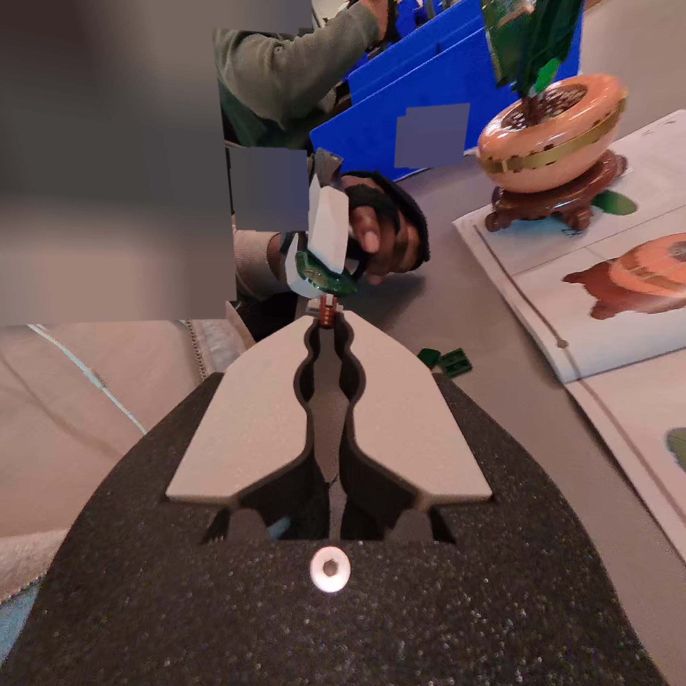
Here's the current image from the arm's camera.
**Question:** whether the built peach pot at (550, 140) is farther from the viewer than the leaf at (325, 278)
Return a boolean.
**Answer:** true

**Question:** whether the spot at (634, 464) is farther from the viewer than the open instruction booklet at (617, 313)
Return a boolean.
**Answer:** false

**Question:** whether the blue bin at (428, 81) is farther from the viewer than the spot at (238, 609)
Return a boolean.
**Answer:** true

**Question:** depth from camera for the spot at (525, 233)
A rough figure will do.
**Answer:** The spot at (525, 233) sits about 26 centimeters away.

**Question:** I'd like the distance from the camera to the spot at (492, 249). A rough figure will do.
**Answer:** Around 26 centimeters.

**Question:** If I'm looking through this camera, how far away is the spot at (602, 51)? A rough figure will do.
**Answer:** Roughly 39 centimeters.

